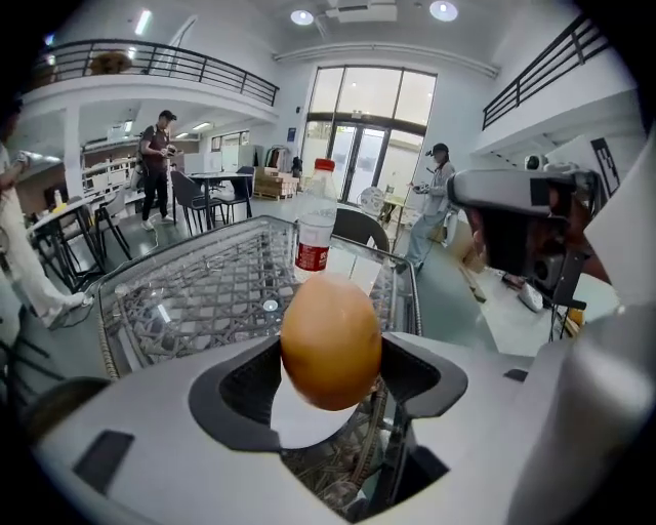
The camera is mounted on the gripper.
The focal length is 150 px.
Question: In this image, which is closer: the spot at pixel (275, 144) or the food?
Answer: the food

